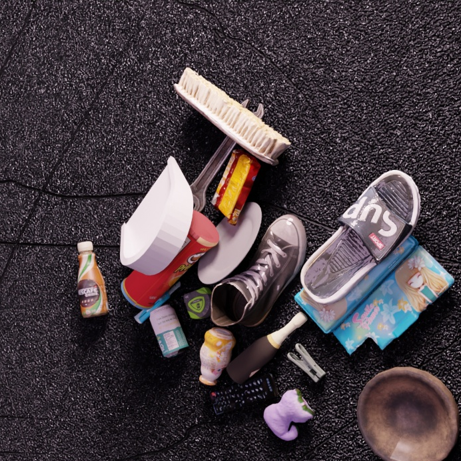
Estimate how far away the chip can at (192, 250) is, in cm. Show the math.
Edges: (129, 302), (212, 222)
Physical size across the view: about 22.7 cm
Size in pixels = sqrt((212 - 129)^2 + (302 - 222)^2) = 115 px
Focal length: about 610 px
Distance = focal length * physical size / size in pixels = 610 * 22.7 / 115 = 120.4 cm
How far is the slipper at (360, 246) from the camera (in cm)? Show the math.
Edges: (415, 184), (306, 293)
Physical size across the view: about 25.8 cm
Size in pixels = sqrt((415 - 306)^2 + (293 - 184)^2) = 154 px
Distance = focal length * physical size / size in pixels = 610 * 25.8 / 154 = 102.2 cm
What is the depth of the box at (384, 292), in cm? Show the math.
Edges: (321, 330), (416, 240)
Physical size across the view: about 22.5 cm
Size in pixels = sqrt((416 - 321)^2 + (330 - 240)^2) = 131 px
Distance = focal length * physical size / size in pixels = 610 * 22.5 / 131 = 104.8 cm
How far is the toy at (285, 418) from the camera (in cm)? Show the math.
Edges: (271, 430), (307, 402)
Physical size across the view: about 8.5 cm
Size in pixels = sqrt((307 - 271)^2 + (430 - 402)^2) = 46 px
Distance = focal length * physical size / size in pixels = 610 * 8.5 / 46 = 112.7 cm
